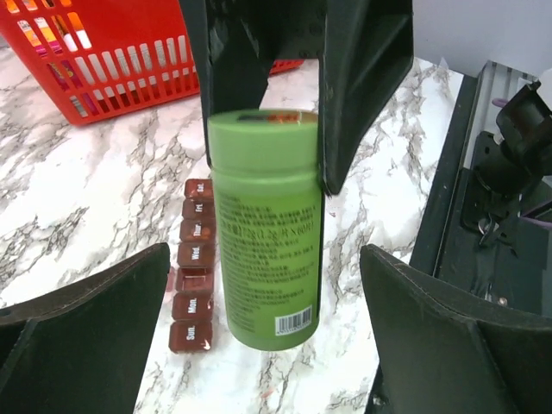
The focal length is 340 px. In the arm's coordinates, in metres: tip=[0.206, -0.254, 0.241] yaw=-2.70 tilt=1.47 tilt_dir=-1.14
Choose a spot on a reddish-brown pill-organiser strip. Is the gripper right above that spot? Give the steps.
Reddish-brown pill-organiser strip: at (194, 284)
Spot straight below the gripper: (263, 253)
Offset right in the picture ≈ -0.064 m
Offset up in the picture ≈ 0.066 m, after correcting for the viewing angle (in raw pixels, the point is below the landing spot)
Picture right, in the arm's axes = (cos(yaw), sin(yaw)) = (cos(-2.70), sin(-2.70)) = (-0.904, -0.427)
Picture up, in the arm's axes = (-sin(yaw), cos(yaw)) = (0.427, -0.904)
Move = offset right × picture right + offset up × picture up = -0.064 × (-0.904, -0.427) + 0.066 × (0.427, -0.904) = (0.086, -0.032) m
Target = tip + move = (0.206, -0.254) + (0.086, -0.032) = (0.292, -0.286) m
Distance to move = √(0.086² + (-0.032)²) = 0.092 m
Lined up (within 0.02 m)? 0.092 ≥ 0.02, so no
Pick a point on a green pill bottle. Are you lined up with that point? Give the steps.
Green pill bottle: at (269, 196)
Spot straight below the gripper: (263, 253)
Offset right in the picture ≈ 0.000 m
Offset up in the picture ≈ 0.007 m
Picture right, in the arm's axes = (cos(yaw), sin(yaw)) = (cos(-2.70), sin(-2.70)) = (-0.904, -0.427)
Picture up, in the arm's axes = (-sin(yaw), cos(yaw)) = (0.427, -0.904)
Move = offset right × picture right + offset up × picture up = 0.000 × (-0.904, -0.427) + 0.007 × (0.427, -0.904) = (0.003, -0.006) m
Target = tip + move = (0.206, -0.254) + (0.003, -0.006) = (0.209, -0.260) m
Distance to move = √(0.003² + (-0.006)²) = 0.007 m
Lined up (within 0.02 m)? 0.007 < 0.02, so yes
